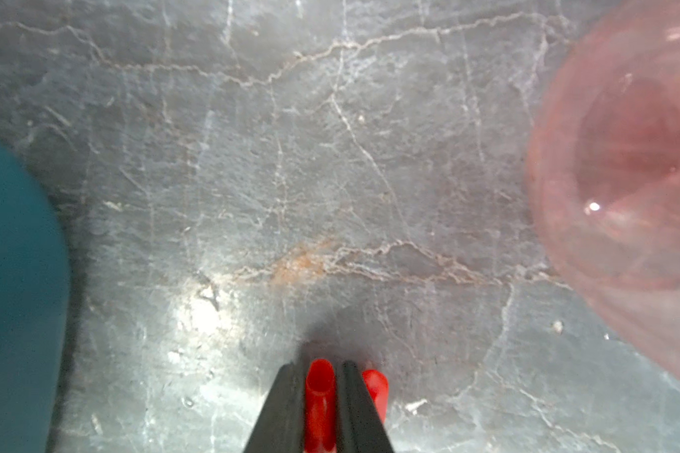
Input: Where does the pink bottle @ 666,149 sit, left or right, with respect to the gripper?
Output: right
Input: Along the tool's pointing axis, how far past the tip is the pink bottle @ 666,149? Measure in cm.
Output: 2.0
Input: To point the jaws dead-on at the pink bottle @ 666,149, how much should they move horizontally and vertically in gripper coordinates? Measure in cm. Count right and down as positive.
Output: [8.8, -6.0]
